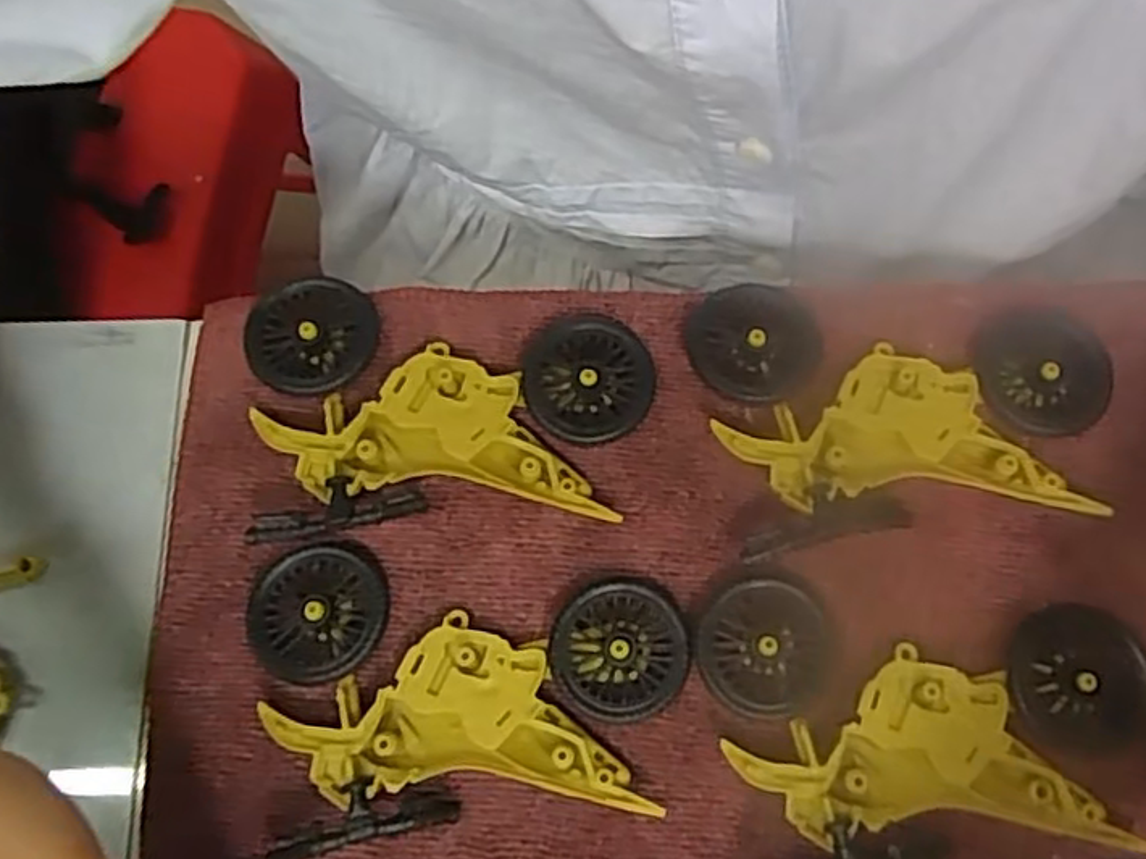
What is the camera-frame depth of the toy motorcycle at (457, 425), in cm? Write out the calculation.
Opposite edges: (255, 528), (623, 517)
Physical span parallel to the image plane ≈ 10.7 cm
Span in the image = √((623 − 255)² + (528 − 517)²) = 368 px
Focal length ≈ 960 px
Distance from the camera = focal length × physical span ÷ span in the image = 960 × 10.7 ÷ 368 = 27.9 cm
